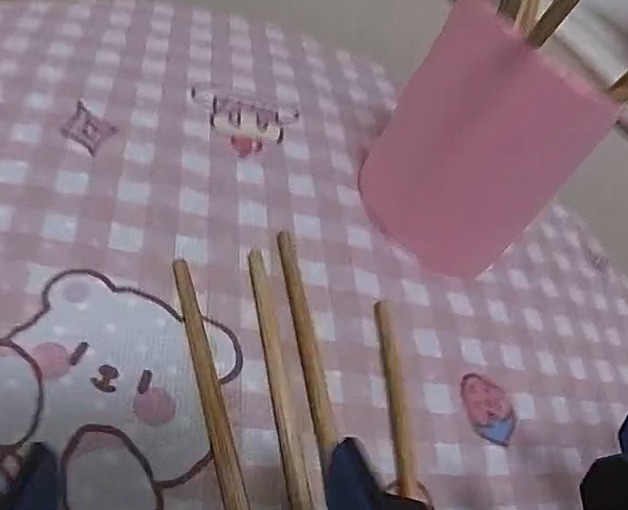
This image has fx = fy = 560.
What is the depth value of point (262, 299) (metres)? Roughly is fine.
0.20 metres
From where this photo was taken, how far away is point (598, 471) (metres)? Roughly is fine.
0.12 metres
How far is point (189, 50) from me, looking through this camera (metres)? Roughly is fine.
0.29 metres
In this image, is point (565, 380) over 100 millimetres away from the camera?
Yes
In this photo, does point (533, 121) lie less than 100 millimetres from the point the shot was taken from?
No
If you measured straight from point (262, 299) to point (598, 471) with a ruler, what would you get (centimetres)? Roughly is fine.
12 centimetres
